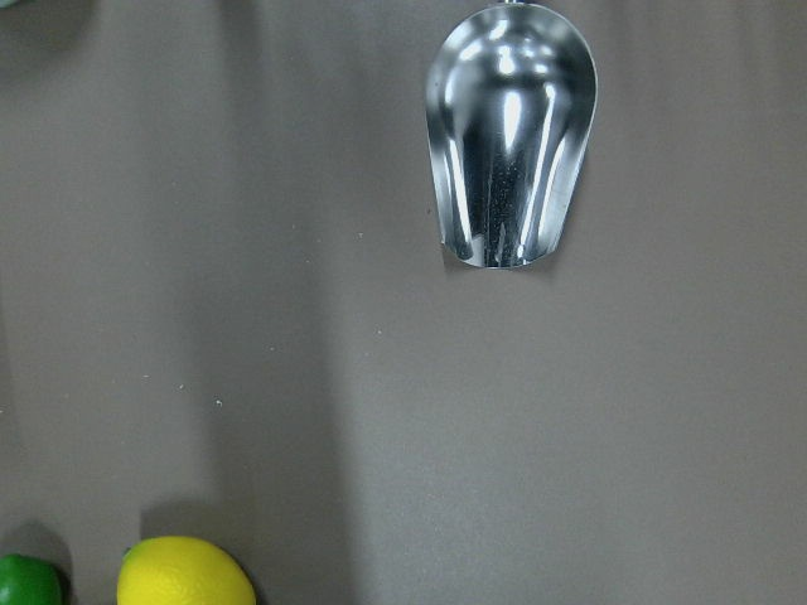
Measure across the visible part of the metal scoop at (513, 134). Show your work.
Real size ≈ 9.3 cm
Endpoints: (429, 134), (588, 134)
Size in pixels = 588 - 429 = 159 px
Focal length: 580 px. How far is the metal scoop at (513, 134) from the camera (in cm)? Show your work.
Depth = focal length * real size / size in pixels = 580 * 9.3 / 159 = 33.9 cm
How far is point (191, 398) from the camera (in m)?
0.380
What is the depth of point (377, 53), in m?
0.367
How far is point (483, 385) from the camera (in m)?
0.372
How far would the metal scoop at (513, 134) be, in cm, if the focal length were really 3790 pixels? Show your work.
Depth = focal length * real size / size in pixels = 3790 * 9.3 / 159 = 221.7 cm
